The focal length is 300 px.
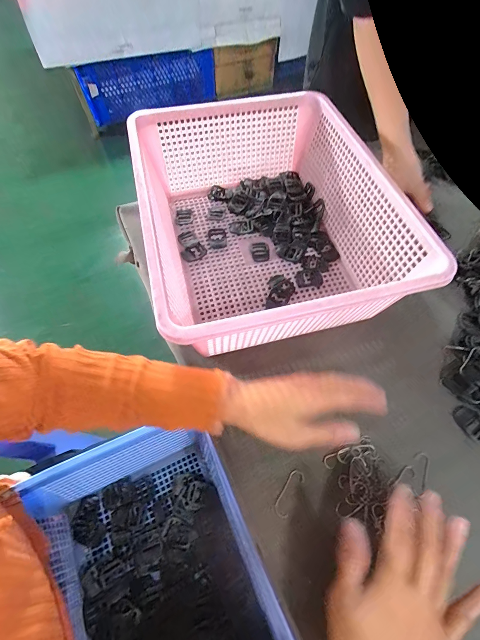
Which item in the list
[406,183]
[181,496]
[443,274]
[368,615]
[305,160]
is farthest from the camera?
[305,160]

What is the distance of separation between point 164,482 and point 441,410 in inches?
14.70

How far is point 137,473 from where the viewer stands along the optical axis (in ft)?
1.385

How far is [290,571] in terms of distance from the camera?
0.936 ft

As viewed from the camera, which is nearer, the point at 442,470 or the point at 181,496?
the point at 442,470

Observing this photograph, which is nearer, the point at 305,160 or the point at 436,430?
the point at 436,430

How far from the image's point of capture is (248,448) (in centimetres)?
33.0

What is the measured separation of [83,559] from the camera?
1.221 feet

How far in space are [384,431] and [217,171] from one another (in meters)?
0.491

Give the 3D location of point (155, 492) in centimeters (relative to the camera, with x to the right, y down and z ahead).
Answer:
(-11.7, 23.8, 41.2)

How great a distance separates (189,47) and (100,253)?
1916 millimetres

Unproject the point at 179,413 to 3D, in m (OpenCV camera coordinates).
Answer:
(-0.057, 0.088, 0.280)

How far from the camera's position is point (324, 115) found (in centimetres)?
46.4

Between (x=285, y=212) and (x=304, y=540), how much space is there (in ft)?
1.502

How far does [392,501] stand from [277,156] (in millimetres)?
546

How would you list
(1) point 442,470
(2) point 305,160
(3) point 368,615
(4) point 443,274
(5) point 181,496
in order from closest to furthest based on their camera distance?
1. (3) point 368,615
2. (4) point 443,274
3. (1) point 442,470
4. (5) point 181,496
5. (2) point 305,160

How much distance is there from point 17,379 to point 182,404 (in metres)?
0.139

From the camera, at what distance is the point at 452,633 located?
0.228 metres

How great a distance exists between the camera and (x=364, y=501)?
1.008 ft

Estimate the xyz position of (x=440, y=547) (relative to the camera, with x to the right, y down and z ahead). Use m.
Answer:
(0.166, 0.189, 0.247)

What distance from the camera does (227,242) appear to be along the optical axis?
48.6 cm

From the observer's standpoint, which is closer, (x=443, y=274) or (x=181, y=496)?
(x=443, y=274)

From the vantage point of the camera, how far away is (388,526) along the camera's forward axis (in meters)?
0.251
